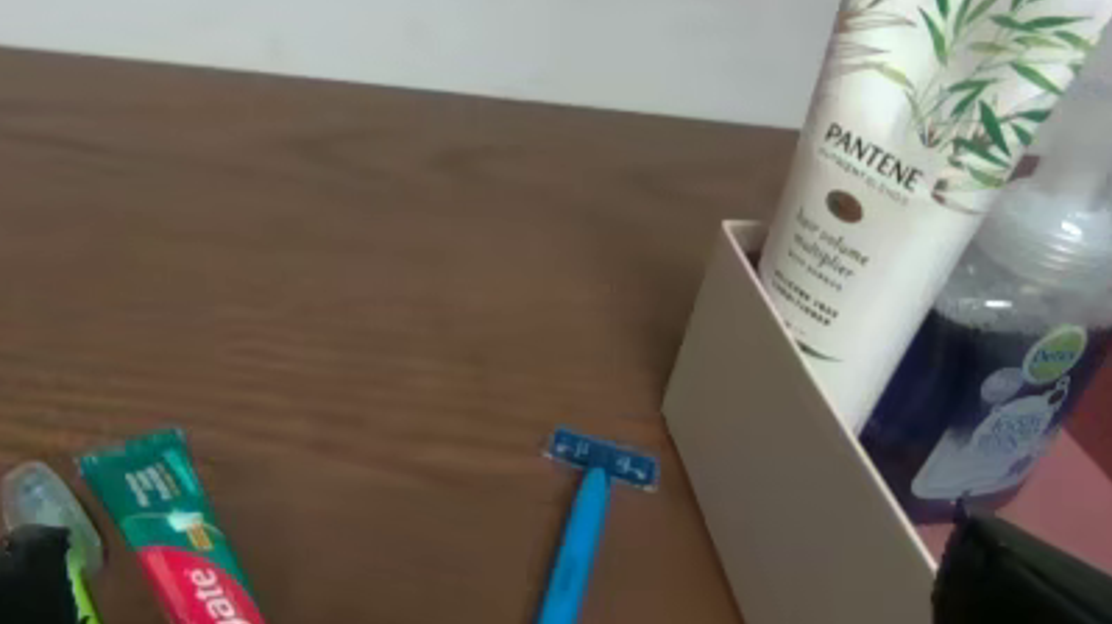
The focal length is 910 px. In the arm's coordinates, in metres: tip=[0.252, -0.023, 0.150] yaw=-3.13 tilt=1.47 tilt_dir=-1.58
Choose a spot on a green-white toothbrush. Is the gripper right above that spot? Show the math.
Green-white toothbrush: pixel (40, 500)
Going straight down, the gripper lands: below the picture
Offset right in the picture ≈ -0.108 m
Offset up in the picture ≈ 0.119 m
Picture right, in the arm's axes = (cos(yaw), sin(yaw)) = (cos(-3.13), sin(-3.13)) = (-1.000, -0.012)
Picture up, in the arm's axes = (-sin(yaw), cos(yaw)) = (0.012, -1.000)
Move = offset right * picture right + offset up * picture up = -0.108 * (-1.000, -0.012) + 0.119 * (0.012, -1.000) = (0.109, -0.118) m
Target = tip + move = (0.252, -0.023) + (0.109, -0.118) = (0.361, -0.141) m
Length of the move = sqrt(0.109^2 + (-0.118)^2) = 0.161 m
Lined up (within 0.02 m)? 0.161 >= 0.02, so no
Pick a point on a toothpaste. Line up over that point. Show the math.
Toothpaste: pixel (137, 472)
Going straight down, the gripper lands: below the picture
Offset right in the picture ≈ -0.088 m
Offset up in the picture ≈ 0.145 m
Picture right, in the arm's axes = (cos(yaw), sin(yaw)) = (cos(-3.13), sin(-3.13)) = (-1.000, -0.012)
Picture up, in the arm's axes = (-sin(yaw), cos(yaw)) = (0.012, -1.000)
Move = offset right * picture right + offset up * picture up = -0.088 * (-1.000, -0.012) + 0.145 * (0.012, -1.000) = (0.090, -0.144) m
Target = tip + move = (0.252, -0.023) + (0.090, -0.144) = (0.342, -0.167) m
Length of the move = sqrt(0.090^2 + (-0.144)^2) = 0.170 m
Lined up already (within 0.02 m)? 0.170 >= 0.02, so no
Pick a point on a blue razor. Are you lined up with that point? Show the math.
Blue razor: pixel (608, 463)
Going straight down, the gripper lands: below the picture
Offset right in the picture ≈ 0.072 m
Offset up in the picture ≈ 0.178 m
Picture right, in the arm's axes = (cos(yaw), sin(yaw)) = (cos(-3.13), sin(-3.13)) = (-1.000, -0.012)
Picture up, in the arm's axes = (-sin(yaw), cos(yaw)) = (0.012, -1.000)
Move = offset right * picture right + offset up * picture up = 0.072 * (-1.000, -0.012) + 0.178 * (0.012, -1.000) = (-0.070, -0.179) m
Target = tip + move = (0.252, -0.023) + (-0.070, -0.179) = (0.182, -0.202) m
Length of the move = sqrt((-0.070)^2 + (-0.179)^2) = 0.192 m
Lined up (within 0.02 m)? 0.192 >= 0.02, so no
